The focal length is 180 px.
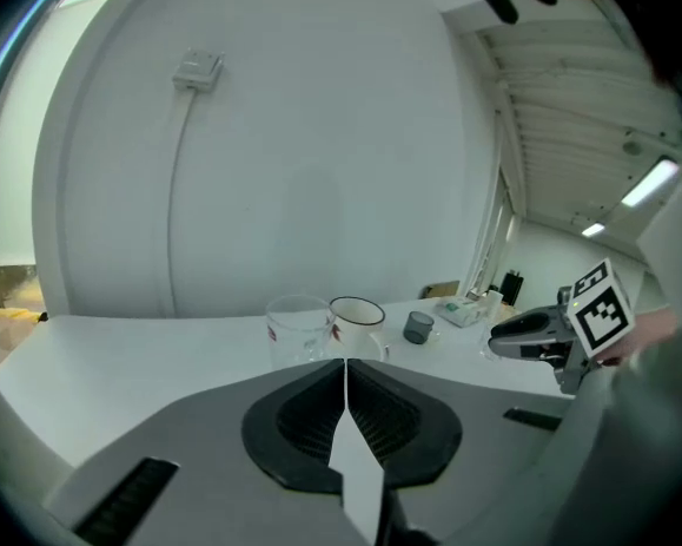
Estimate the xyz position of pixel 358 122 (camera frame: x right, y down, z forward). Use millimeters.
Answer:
(51, -432, 417)

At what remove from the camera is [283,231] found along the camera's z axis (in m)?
0.420

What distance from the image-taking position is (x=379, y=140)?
0.476 meters

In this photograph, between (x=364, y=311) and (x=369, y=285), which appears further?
(x=369, y=285)

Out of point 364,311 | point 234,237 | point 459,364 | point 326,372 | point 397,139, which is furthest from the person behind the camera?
point 397,139

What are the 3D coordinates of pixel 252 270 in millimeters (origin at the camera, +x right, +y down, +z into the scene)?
(-216, -6, 408)

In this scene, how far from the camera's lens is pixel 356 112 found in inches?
15.80

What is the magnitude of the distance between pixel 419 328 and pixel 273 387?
12.67 inches

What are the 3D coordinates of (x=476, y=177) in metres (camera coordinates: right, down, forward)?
(0.930, -0.658, 0.961)

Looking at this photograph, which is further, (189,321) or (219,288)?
(219,288)

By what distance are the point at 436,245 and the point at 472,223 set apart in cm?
59.2

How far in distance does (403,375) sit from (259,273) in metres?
0.415

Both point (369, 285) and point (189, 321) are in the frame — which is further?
point (369, 285)

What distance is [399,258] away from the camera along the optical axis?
2.340ft

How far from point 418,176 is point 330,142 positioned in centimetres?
40.4

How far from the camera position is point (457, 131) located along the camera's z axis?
0.689 meters

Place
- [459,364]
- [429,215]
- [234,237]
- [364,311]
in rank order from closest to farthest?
[364,311]
[459,364]
[234,237]
[429,215]

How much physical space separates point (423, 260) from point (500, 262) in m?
4.178

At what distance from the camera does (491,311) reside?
4.036 feet

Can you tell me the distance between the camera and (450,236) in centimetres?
93.6

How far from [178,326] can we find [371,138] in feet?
2.178

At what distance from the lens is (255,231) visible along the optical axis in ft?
1.256

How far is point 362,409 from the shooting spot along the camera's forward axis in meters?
0.085
